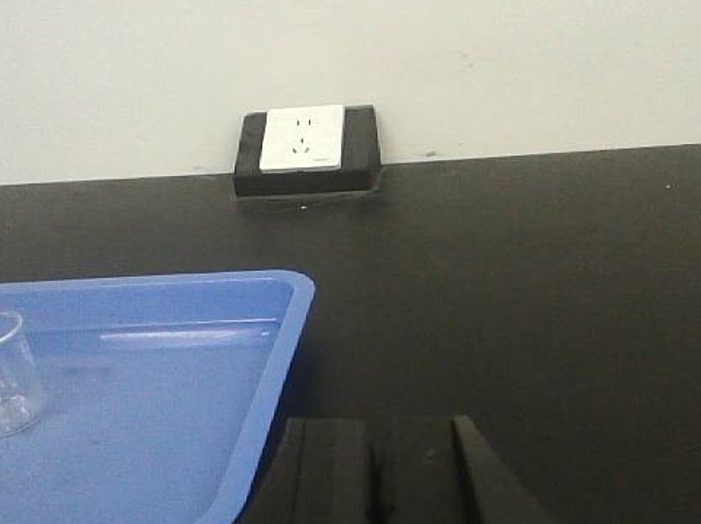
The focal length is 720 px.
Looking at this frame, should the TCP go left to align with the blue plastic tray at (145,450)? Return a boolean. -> true
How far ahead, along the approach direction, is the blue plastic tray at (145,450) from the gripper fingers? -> about 23.2 centimetres
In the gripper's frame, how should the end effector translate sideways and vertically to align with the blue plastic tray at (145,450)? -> left 12.3 centimetres; down 15.5 centimetres
